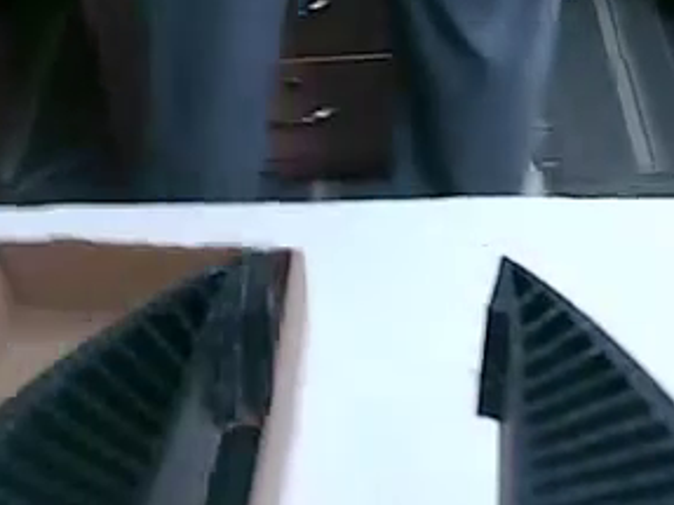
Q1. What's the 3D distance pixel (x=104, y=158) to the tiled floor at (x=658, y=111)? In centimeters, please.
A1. I get 78.5 cm.

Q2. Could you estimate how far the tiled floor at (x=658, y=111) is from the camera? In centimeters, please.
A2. It's about 146.2 cm away.

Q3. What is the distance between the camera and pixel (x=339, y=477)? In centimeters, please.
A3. Approximately 46.1 cm.

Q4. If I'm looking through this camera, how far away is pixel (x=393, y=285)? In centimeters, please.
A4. Approximately 52.2 cm.

